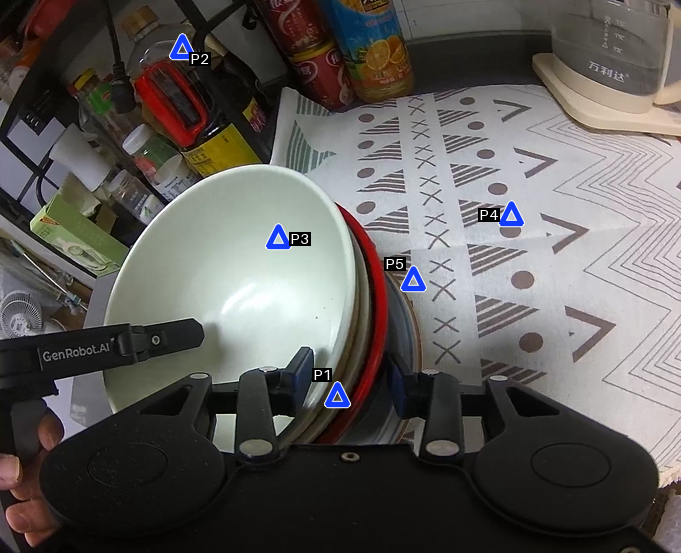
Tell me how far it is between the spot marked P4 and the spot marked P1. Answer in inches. 8.7 in
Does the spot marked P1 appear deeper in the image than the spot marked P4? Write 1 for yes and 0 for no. 0
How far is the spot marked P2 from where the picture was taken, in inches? 8.1 in
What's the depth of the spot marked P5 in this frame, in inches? 9.6 in
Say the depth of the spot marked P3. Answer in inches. 6.5 in
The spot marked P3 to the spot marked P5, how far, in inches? 4.7 in
